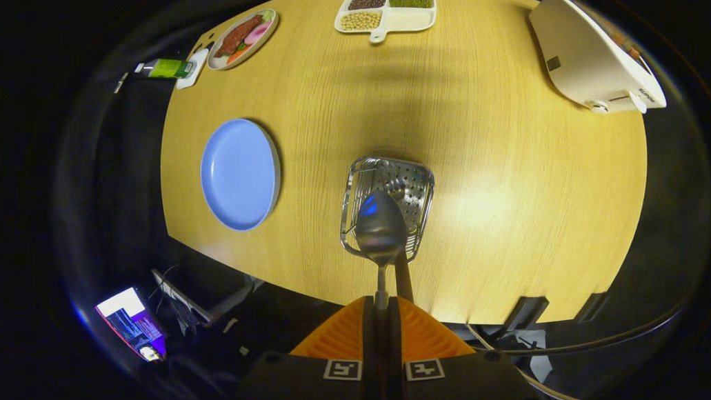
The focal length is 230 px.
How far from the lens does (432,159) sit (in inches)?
10.35

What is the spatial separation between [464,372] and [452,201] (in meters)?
0.24

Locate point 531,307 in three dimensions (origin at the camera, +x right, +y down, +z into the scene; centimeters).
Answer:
(27.1, 19.3, 23.4)

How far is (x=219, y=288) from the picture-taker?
1.12 metres

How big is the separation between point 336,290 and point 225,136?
374 millimetres

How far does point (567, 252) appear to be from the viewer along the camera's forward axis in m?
0.21

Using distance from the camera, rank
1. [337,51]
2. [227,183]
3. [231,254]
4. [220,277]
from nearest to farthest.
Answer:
[337,51] → [227,183] → [231,254] → [220,277]

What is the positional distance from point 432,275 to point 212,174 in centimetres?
45.1

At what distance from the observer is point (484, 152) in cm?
23.8

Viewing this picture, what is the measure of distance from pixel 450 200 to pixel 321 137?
204mm

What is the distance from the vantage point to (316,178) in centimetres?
32.8

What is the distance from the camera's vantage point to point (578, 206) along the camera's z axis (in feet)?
0.65

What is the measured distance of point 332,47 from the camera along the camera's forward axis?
281mm

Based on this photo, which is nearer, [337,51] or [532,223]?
[532,223]

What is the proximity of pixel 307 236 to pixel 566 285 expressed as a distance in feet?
1.47

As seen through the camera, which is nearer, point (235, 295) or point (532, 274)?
point (532, 274)

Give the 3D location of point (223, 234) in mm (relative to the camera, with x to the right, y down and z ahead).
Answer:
(-297, 82, 436)

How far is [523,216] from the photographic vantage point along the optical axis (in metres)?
0.23

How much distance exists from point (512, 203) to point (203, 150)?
586mm

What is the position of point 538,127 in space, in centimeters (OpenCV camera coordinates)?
(22.6, -11.2, 20.4)

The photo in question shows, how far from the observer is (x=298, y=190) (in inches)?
13.54

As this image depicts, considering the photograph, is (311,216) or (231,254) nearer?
(311,216)

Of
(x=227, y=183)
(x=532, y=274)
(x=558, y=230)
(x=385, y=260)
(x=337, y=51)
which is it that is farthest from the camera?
(x=227, y=183)
